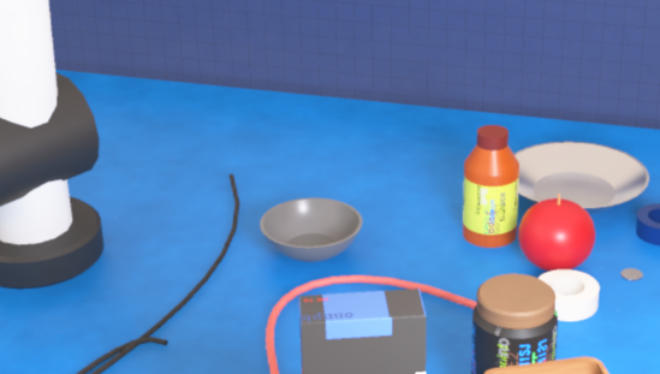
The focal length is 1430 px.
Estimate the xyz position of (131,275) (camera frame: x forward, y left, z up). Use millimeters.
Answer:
(1365, 190, -85)

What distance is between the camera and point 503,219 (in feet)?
4.53

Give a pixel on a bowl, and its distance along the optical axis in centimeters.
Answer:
(310,227), 142.4 centimeters

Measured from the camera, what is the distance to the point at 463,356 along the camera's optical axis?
123.2 cm

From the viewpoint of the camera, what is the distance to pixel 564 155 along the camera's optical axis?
1.53 m

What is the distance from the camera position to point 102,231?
56.84 inches

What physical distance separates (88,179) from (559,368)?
651 mm

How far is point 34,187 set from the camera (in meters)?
1.32

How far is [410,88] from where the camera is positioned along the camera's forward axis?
1808 mm

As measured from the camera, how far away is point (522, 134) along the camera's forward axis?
63.70 inches

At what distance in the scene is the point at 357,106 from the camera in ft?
5.56

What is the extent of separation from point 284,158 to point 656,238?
0.42 metres

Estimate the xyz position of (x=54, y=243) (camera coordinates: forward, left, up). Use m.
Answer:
(1.354, 0.261, -0.054)
